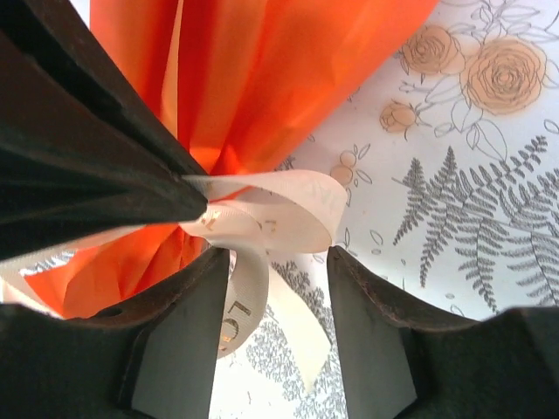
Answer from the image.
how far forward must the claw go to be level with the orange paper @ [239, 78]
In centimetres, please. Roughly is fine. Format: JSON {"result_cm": 5}
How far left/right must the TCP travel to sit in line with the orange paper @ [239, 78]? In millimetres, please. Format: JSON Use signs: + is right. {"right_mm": -16}
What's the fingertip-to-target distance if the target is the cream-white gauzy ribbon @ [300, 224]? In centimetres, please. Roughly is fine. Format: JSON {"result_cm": 2}
